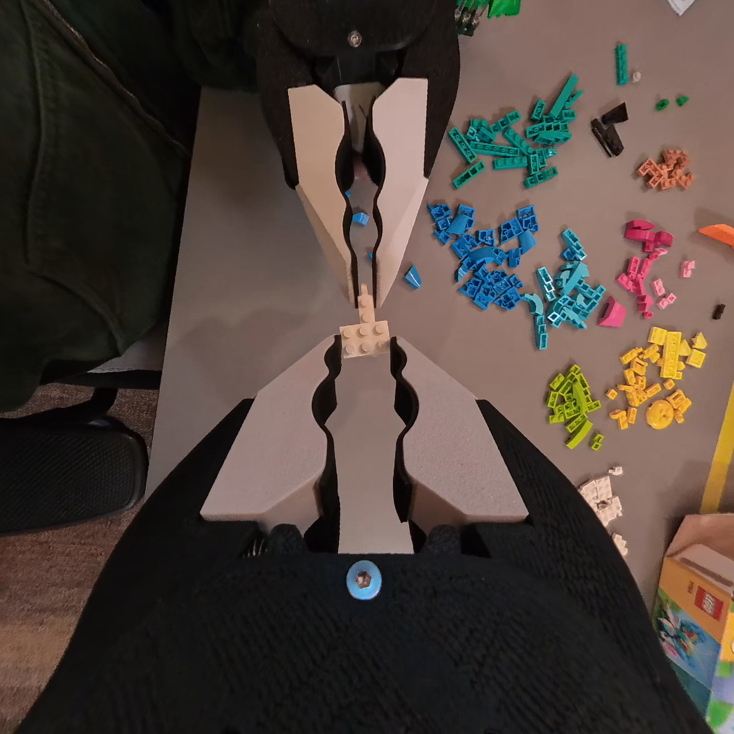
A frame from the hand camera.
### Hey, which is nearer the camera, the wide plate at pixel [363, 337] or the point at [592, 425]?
Looks like the wide plate at pixel [363, 337].

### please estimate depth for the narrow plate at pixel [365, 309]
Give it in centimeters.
15.8 cm, roughly.

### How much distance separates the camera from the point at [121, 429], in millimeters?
254 mm from the camera.

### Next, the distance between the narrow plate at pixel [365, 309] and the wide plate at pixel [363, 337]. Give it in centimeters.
I get 1.6 cm.

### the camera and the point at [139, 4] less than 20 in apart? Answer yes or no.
Yes.

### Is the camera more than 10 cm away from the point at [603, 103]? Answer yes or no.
Yes.

